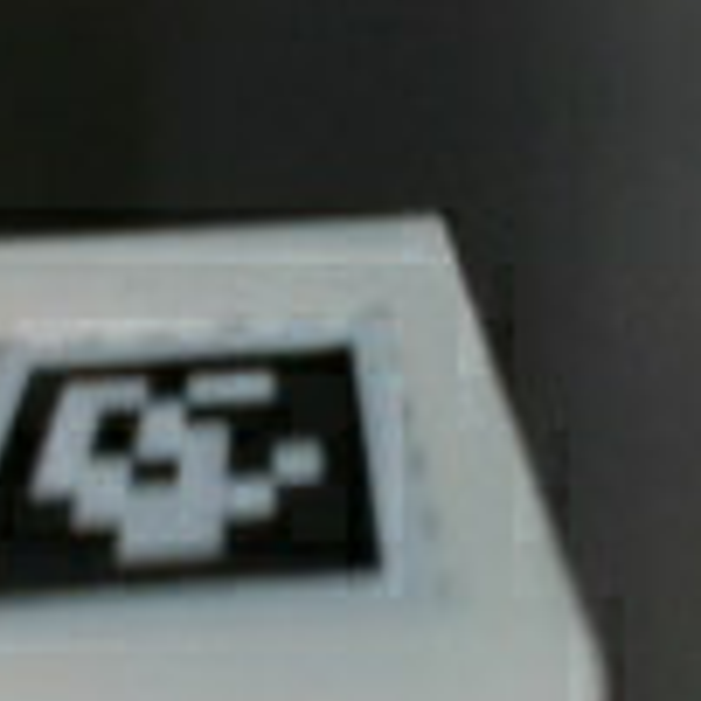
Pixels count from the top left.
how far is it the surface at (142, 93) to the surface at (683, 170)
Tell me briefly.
Roughly 2.4 in in a straight line.
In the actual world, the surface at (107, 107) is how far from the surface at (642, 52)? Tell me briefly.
That's roughly 2.3 in.
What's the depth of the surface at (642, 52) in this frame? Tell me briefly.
The depth is 4.8 in.
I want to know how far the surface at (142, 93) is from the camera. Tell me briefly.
About 4.6 in.
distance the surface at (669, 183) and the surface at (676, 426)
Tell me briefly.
Around 0.6 in.
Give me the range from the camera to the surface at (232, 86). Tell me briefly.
The surface at (232, 86) sits about 4.6 in away.
